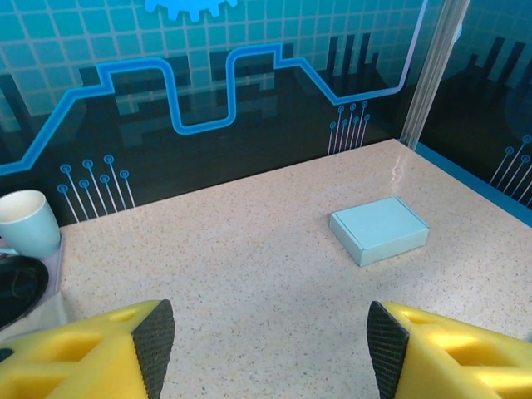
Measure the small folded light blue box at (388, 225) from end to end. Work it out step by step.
Physical size ≈ 16.1 cm
Opposite edges: (340, 242), (418, 216)
Size in pixels = √((418 - 340)² + (242 - 216)²) = 82 px
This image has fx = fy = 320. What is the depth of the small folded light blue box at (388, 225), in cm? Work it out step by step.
Depth = focal length · physical size / size in pixels = 320 · 16.1 / 82 = 62.8 cm
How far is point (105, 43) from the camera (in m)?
0.50
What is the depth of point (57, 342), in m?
0.07
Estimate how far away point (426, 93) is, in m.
0.86
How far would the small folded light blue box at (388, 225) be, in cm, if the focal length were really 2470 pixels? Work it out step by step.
Depth = focal length · physical size / size in pixels = 2470 · 16.1 / 82 = 485.0 cm
